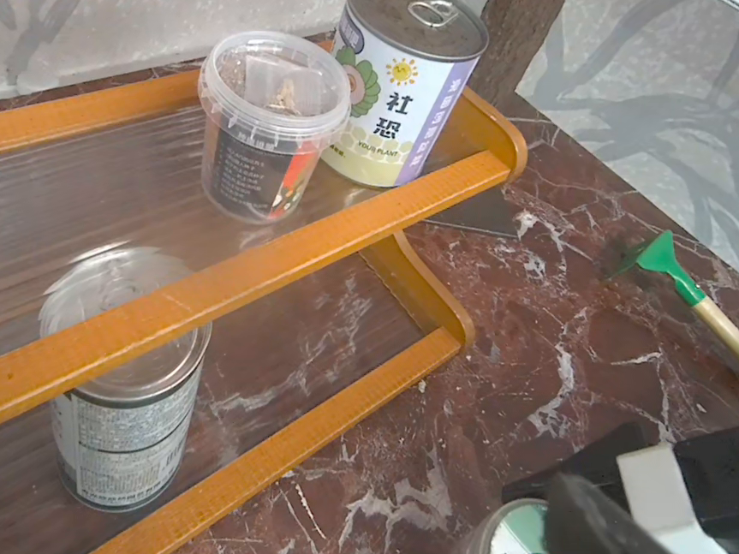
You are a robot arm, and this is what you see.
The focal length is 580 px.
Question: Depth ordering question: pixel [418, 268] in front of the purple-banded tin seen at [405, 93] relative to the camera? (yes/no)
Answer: No

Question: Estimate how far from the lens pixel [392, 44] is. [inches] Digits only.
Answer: 10.5

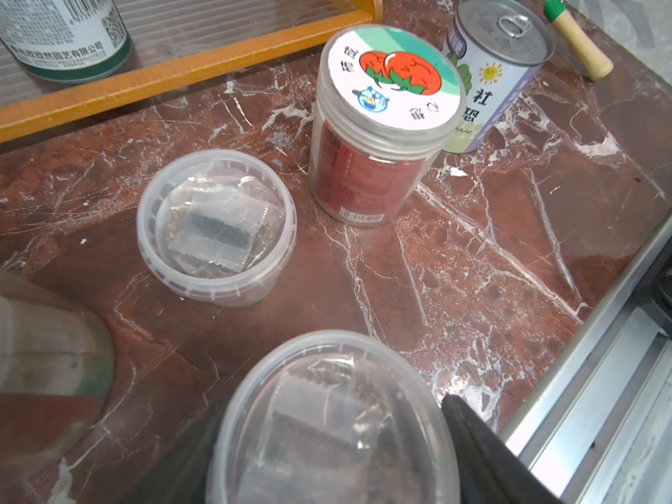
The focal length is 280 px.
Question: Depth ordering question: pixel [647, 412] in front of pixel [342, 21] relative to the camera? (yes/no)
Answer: Yes

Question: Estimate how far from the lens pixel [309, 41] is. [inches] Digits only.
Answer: 9.9

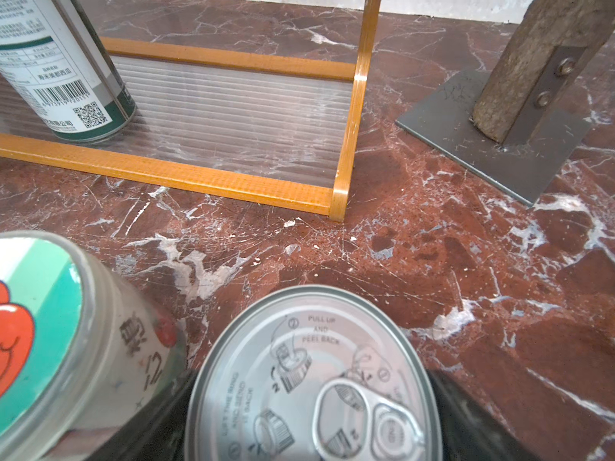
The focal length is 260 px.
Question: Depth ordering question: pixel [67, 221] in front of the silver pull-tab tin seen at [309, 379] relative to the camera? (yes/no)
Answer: No

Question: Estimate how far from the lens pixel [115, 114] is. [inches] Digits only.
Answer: 9.4

